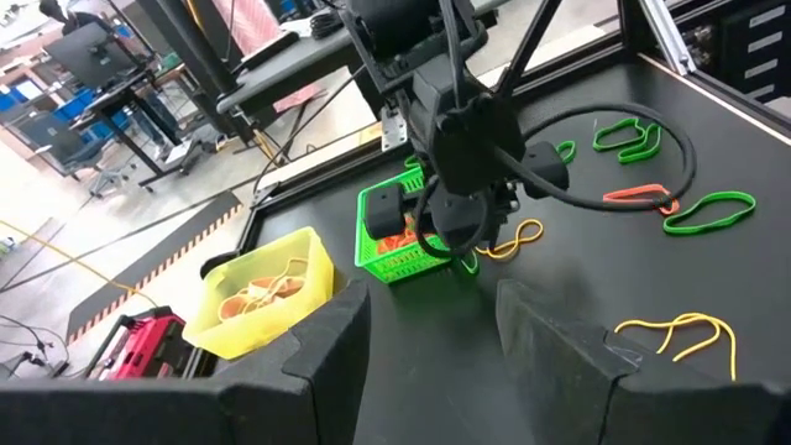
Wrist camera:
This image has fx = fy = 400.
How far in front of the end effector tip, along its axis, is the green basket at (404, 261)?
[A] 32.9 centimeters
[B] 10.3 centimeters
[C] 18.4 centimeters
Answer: A
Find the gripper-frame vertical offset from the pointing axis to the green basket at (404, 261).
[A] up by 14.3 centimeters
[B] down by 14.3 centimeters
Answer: B
